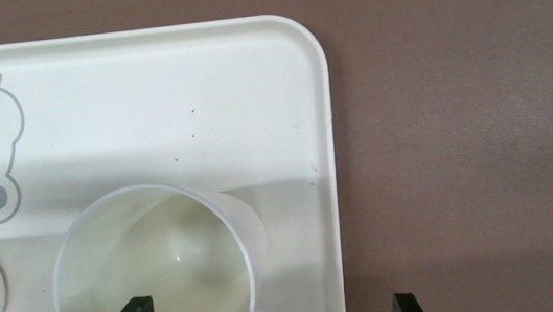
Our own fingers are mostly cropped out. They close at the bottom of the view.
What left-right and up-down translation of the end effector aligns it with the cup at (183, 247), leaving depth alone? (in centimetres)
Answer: 5.4 centimeters left, 0.0 centimeters up
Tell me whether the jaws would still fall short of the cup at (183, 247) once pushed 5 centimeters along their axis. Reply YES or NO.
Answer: YES
